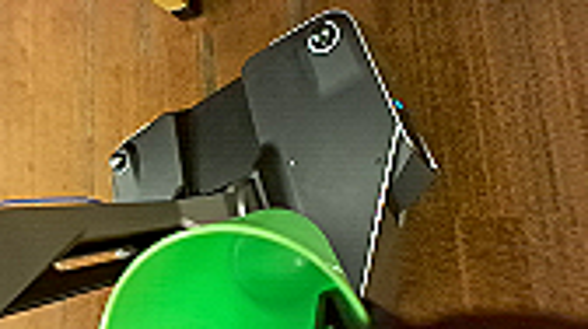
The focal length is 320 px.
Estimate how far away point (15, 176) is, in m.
1.501
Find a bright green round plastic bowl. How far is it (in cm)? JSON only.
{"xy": [236, 281], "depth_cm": 17.4}
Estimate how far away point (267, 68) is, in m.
0.565
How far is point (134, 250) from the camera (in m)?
0.351
